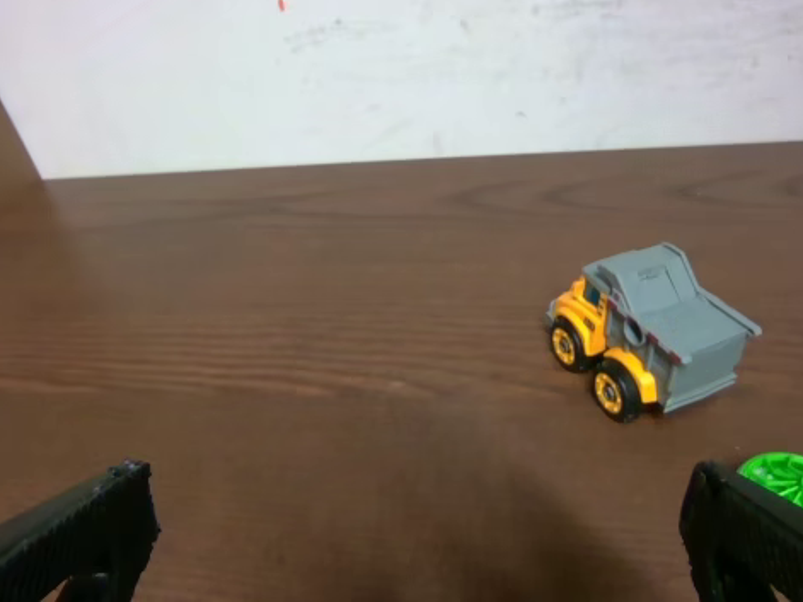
- After a horizontal flip (left swapped with right), which half of the image would the truck be in, right or left?
- Left
- Scanning the photo from the right edge inward, does the truck show up earlier than the green disc?
- No
- If you slide a sheet of paper up over the printed photo from its bottom edge, which of the green disc or the truck gets hidden first?
- The green disc
- If this photo were turned upside down, which would then appear lower in it: the green disc or the truck?
- The truck
- Going by the picture, should the green disc be shifted left or right to make it more off-centre?
- Right
